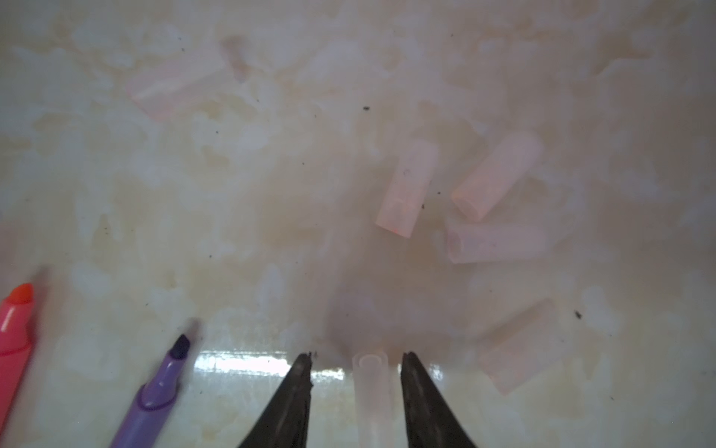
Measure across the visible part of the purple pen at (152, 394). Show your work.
Actual size ≈ 1.5 cm
Edge pixels: (140, 387), (173, 405)
Apparent size = √((173 - 140)² + (405 - 387)²) = 38 px
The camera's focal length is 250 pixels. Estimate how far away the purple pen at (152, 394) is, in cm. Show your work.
Distance from the camera = focal length · actual size / apparent size = 250 · 1.5 / 38 = 9.9 cm
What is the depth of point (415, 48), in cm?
10.6
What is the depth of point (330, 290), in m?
0.11
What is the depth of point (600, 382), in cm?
12.0
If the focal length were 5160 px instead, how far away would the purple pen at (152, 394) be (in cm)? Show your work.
Distance from the camera = focal length · actual size / apparent size = 5160 · 1.5 / 38 = 203.7 cm
